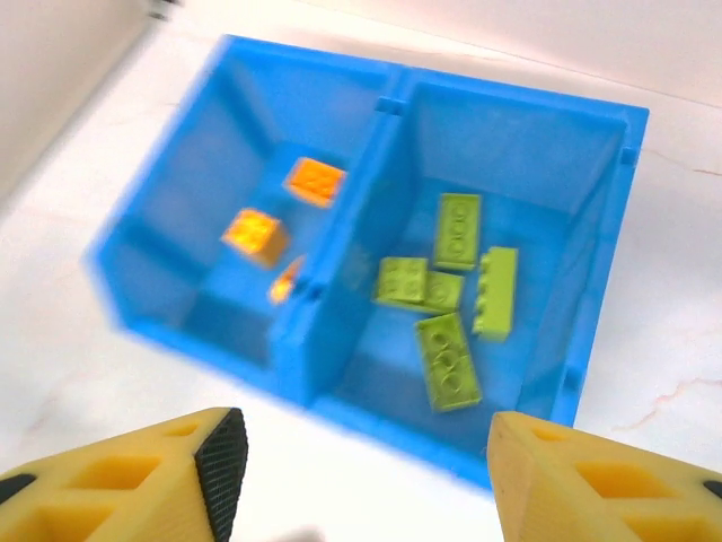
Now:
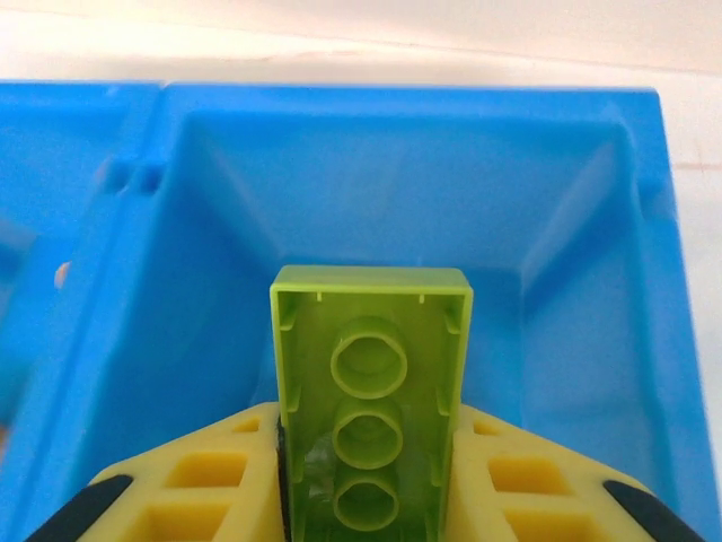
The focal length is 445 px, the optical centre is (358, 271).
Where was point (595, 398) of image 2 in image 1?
[582, 251]
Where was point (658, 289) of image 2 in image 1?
[617, 193]
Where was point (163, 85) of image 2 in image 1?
[405, 66]
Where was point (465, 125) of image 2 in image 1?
[549, 111]
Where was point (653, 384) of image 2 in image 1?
[602, 228]
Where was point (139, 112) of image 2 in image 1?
[394, 79]
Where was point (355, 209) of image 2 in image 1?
[481, 151]
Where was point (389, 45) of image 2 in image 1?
[521, 63]
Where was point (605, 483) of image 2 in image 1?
on the gripper
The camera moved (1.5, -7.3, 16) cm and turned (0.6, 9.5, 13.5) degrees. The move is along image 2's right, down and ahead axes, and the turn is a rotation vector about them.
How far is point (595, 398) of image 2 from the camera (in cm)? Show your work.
Match in image 1: (582, 251)
Lens distortion: small
Corrected for the turn = (582, 251) rotated by (-0.6, -9.5, -13.5) degrees = (487, 217)
Parallax in y = 217 - 398 = -181 px
Pixels from centre = 217 - 271 = -54 px
Depth = (focal length · move down - pixels from centre · move ahead) / parallax = (445 · (-7.3) - (-54) · 16) / (-181) = (-3248.5 - (-864)) / (-181) = -2384.5 / (-181) = 13.2 cm
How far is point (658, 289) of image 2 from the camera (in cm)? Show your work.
Match in image 1: (617, 193)
Lens distortion: small
Corrected for the turn = (617, 193) rotated by (-0.6, -9.5, -13.5) degrees = (504, 158)
Parallax in x = 504 - 658 = -154 px
Pixels from centre = 504 - 358 = 146 px
Depth = (focal length · move right - pixels from centre · move ahead) / parallax = (445 · 1.5 - 146 · 16) / (-154) = (667.5 - 2336) / (-154) = -1668.5 / (-154) = 10.8 cm
